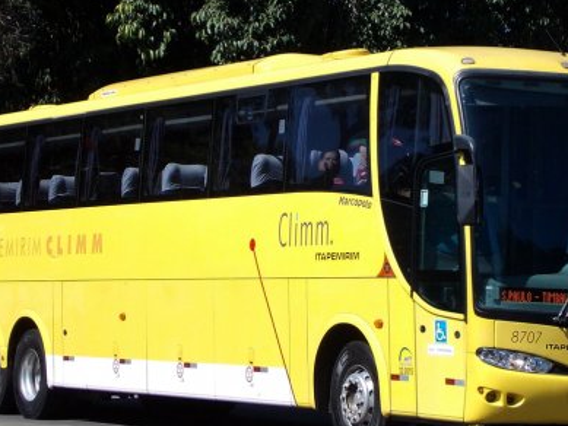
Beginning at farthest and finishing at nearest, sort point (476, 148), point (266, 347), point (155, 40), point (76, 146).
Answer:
point (155, 40) → point (76, 146) → point (266, 347) → point (476, 148)

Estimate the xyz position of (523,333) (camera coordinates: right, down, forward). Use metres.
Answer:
(1.91, 0.96, 12.76)

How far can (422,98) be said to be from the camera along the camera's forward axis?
45.2ft

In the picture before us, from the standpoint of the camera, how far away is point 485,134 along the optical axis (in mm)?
13177

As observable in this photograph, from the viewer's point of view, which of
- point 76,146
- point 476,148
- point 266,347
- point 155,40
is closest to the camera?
point 476,148

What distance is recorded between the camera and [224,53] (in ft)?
71.2

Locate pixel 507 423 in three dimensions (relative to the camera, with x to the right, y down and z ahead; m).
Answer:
(1.79, 1.69, 12.83)

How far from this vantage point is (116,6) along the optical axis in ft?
79.8

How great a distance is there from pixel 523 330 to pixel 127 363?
21.6 ft

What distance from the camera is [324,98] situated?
1506 cm

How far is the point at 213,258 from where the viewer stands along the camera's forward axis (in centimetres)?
1657

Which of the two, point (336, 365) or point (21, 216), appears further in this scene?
point (21, 216)

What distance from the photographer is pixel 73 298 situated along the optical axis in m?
19.2

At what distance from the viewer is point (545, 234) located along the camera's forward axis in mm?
12999

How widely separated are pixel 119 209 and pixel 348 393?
4.80 metres

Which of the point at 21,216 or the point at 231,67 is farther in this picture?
the point at 21,216

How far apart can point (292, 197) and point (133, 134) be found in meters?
3.43

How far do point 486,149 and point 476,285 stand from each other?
1.15m

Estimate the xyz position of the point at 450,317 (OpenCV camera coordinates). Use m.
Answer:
(1.36, 0.85, 13.07)

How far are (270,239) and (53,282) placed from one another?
4824 mm

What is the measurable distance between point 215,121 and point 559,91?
4.28 m

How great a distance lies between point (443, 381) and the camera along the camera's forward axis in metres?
13.1
